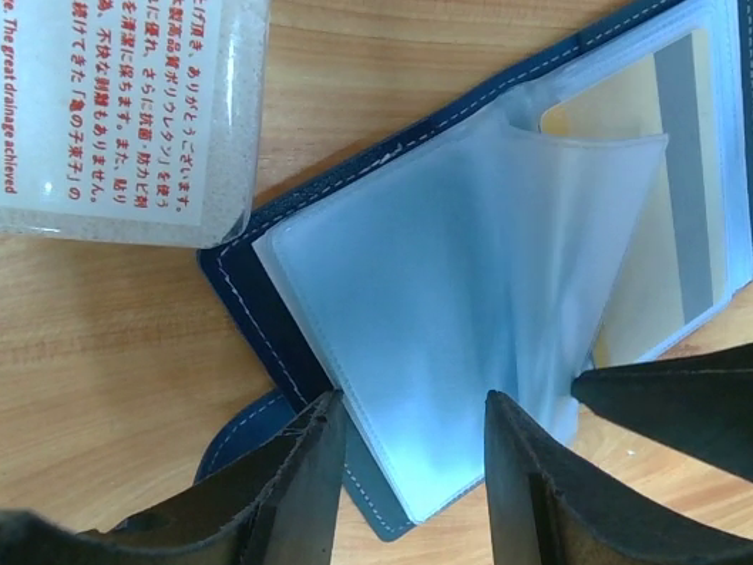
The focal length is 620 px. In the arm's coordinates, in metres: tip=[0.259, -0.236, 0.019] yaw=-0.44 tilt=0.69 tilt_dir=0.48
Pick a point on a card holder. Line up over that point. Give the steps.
Card holder: pixel (407, 273)
Where the gripper would land: (398, 390)
Error right in the image ≈ 0.002 m
Error up in the image ≈ 0.030 m
Image right, in the arm's axes = (cos(yaw), sin(yaw)) = (cos(-0.44), sin(-0.44)) = (0.905, -0.426)
Image up, in the arm's axes = (-sin(yaw), cos(yaw)) = (0.426, 0.905)
Move = error right · image right + error up · image up = 0.002 · (0.905, -0.426) + 0.030 · (0.426, 0.905) = (0.015, 0.026) m
New position = tip + move = (0.259, -0.236) + (0.015, 0.026) = (0.274, -0.210) m
Length of the move = √(0.015² + 0.026²) = 0.030 m
Lined up before the move (within 0.02 m)? 0.030 ≥ 0.02, so no
